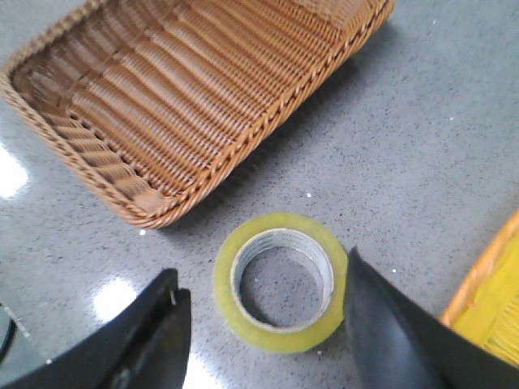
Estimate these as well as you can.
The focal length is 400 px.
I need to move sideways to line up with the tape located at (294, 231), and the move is 27 mm right.
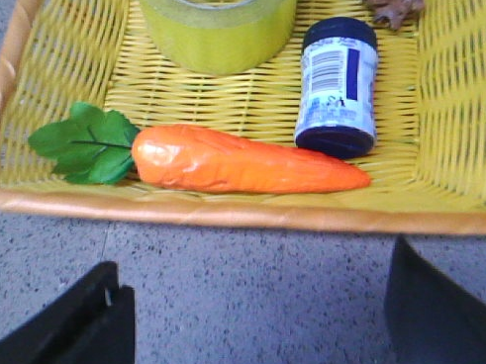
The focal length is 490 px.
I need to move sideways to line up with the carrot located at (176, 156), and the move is 44 mm left.
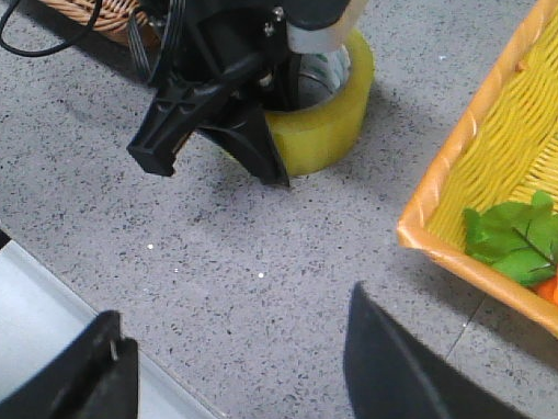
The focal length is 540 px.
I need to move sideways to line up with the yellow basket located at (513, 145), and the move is 165 mm right.
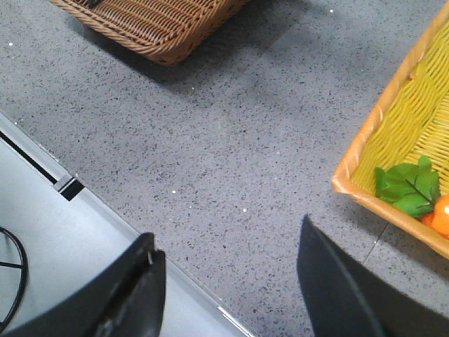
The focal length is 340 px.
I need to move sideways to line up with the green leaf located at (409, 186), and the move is 144 mm right.
